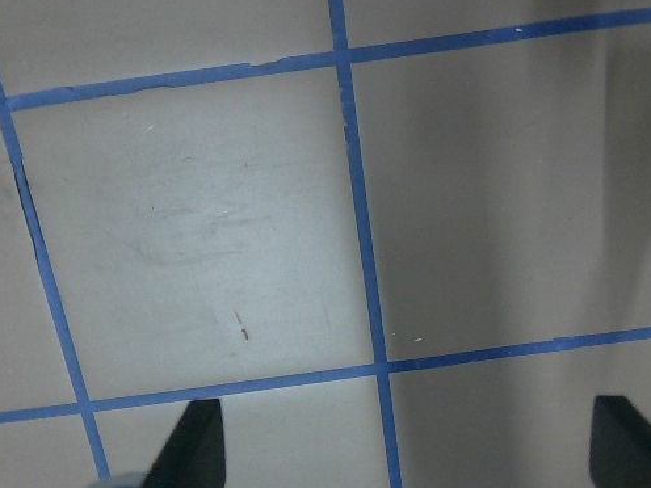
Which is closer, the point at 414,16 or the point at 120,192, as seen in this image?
the point at 414,16

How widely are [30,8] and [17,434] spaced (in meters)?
0.327

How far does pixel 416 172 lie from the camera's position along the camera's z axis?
44.3 cm

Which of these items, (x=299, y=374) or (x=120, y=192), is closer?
(x=120, y=192)

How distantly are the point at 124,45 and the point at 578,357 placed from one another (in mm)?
408

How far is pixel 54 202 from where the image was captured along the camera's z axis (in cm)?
45.7

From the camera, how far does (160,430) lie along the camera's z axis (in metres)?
0.503

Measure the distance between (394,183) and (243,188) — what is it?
0.359 feet

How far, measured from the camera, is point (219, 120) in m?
0.438

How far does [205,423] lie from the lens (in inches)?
5.14

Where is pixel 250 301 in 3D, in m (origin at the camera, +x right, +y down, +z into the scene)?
(-0.057, 0.044, 0.472)

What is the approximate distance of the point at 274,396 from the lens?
49.2 centimetres

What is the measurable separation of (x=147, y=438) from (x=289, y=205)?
0.227 metres

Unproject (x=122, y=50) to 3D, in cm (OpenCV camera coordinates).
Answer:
(-13.7, -13.1, 42.9)

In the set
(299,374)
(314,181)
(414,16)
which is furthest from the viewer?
(299,374)

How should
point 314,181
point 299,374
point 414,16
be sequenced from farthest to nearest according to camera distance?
point 299,374, point 314,181, point 414,16

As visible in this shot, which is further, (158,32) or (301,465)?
(301,465)

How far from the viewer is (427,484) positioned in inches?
20.07

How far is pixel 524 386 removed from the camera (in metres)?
0.484

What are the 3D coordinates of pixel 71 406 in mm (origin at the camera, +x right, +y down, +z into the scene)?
(-202, 129, 499)

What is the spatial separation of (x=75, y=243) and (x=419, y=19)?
0.966 feet

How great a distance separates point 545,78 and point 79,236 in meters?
0.354

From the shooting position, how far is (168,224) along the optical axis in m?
0.459
